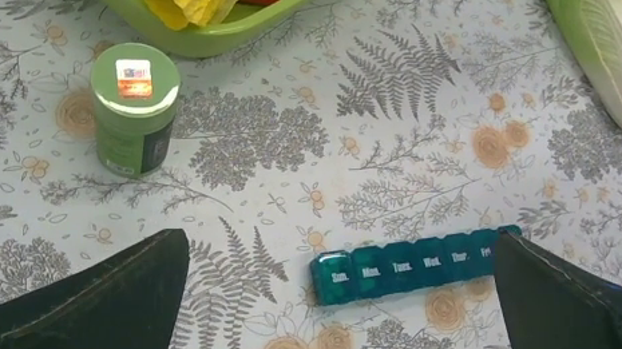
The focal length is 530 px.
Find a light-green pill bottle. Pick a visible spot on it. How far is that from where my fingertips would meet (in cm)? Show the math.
Where the fingertips would meet: at (340, 245), depth: about 14.9 cm
Light-green pill bottle: at (134, 76), depth: about 30.0 cm
Forward = object depth - fingertip depth = 30.0 - 14.9 = 15.1 cm
Right of the fingertips: about -12.0 cm
Down from the fingertips: about -7.8 cm
Total distance = sqrt(forward^2 + right^2 + down^2) = sqrt(15.1^2 + (-12.0)^2 + (-7.8)^2) = 20.8 cm
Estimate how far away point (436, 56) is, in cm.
53.7
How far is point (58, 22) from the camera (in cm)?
40.2
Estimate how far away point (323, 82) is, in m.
0.47
